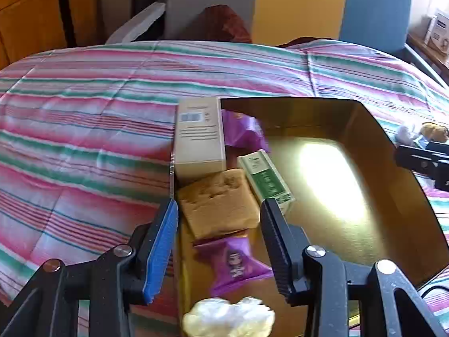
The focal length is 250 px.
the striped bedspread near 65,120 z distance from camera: 34.9 centimeters.
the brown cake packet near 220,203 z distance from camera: 21.8 centimeters.
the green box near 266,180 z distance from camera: 23.9 centimeters.
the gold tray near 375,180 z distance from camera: 28.5 centimeters.
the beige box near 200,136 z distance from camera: 25.3 centimeters.
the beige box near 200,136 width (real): 5.1 centimeters.
